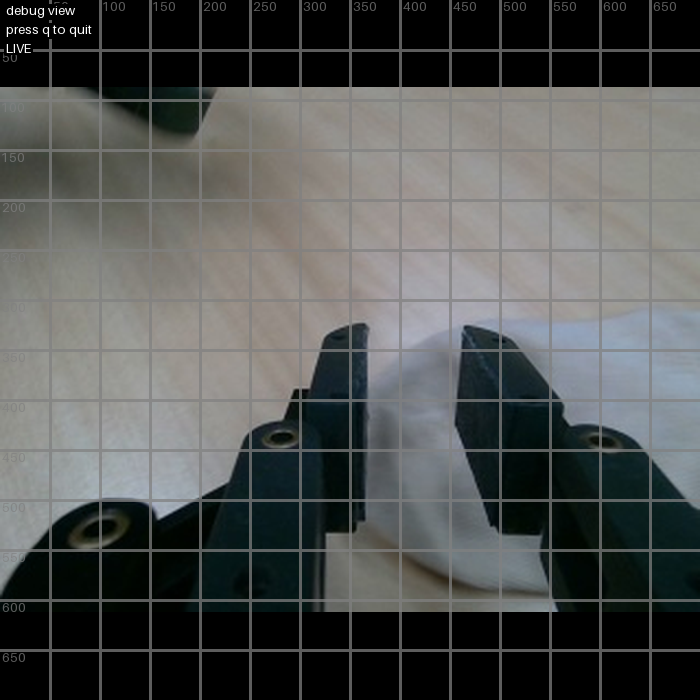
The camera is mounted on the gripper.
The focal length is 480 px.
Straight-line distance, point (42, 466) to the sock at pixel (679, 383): 204 mm.
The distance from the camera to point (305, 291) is 183 mm.
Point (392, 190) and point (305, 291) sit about 70 mm from each other.
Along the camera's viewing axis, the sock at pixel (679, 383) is 152 mm out.
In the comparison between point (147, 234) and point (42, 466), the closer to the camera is point (42, 466).
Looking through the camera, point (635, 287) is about 176 mm away.
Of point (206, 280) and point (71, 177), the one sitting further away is point (71, 177).
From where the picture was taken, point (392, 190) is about 215 mm away.
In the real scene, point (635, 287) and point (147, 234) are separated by 200 mm, point to point.
